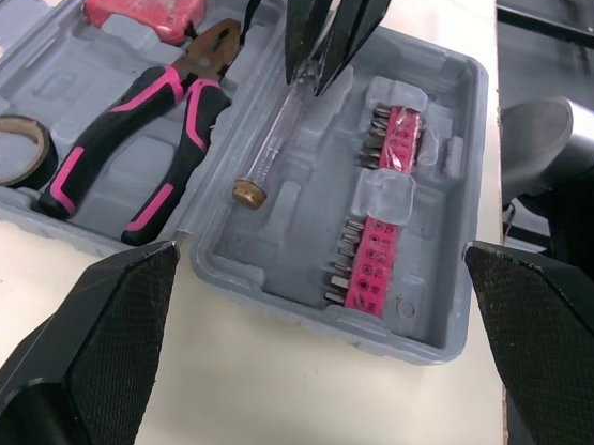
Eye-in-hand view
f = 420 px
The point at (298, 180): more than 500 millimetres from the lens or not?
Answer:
No.
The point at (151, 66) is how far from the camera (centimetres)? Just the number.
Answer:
22.9
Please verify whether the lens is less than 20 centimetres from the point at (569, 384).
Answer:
Yes.
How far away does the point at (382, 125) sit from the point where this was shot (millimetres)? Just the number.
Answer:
233
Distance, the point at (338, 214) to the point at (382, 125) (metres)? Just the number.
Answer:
0.063
